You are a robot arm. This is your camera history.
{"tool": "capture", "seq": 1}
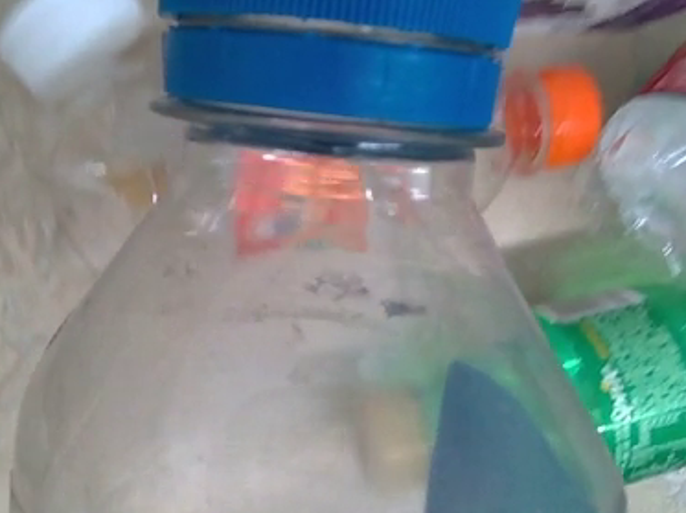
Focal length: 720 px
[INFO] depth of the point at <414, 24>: 2.7 in
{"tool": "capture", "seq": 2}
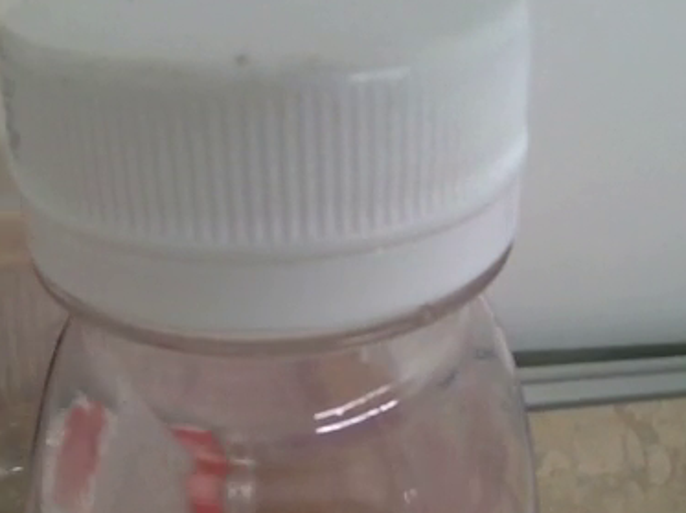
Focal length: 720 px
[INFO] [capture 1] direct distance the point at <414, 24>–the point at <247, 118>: 0.7 in
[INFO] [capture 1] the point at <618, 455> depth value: 8.2 in
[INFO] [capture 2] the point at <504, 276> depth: 25.4 in
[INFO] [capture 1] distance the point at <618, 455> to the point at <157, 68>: 7.1 in
